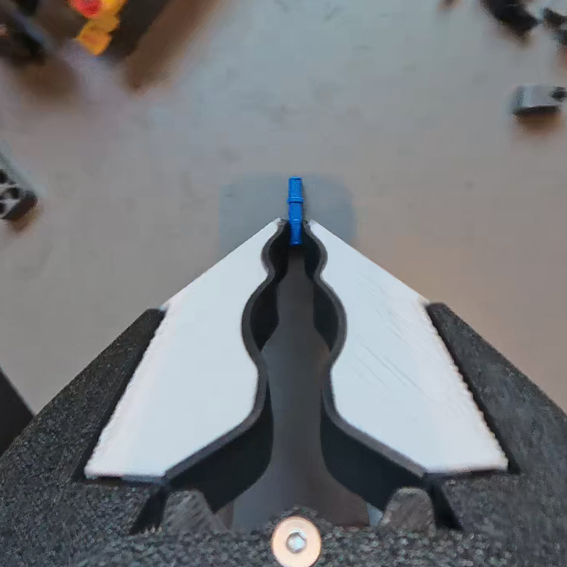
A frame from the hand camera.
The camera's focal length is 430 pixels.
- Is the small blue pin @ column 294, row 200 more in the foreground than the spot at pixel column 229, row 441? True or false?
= False.
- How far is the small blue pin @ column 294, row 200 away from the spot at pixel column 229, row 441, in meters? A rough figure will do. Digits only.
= 0.09
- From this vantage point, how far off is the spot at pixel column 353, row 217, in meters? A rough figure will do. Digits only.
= 0.15
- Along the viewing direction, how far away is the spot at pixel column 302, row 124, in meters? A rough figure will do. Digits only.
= 0.15
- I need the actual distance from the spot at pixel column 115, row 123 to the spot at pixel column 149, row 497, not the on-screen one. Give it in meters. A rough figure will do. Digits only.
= 0.14
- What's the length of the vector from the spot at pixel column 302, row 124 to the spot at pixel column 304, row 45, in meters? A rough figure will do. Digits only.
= 0.03
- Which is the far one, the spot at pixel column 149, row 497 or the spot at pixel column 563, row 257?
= spot at pixel column 563, row 257
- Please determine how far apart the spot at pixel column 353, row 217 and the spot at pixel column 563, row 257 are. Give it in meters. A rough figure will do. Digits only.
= 0.07
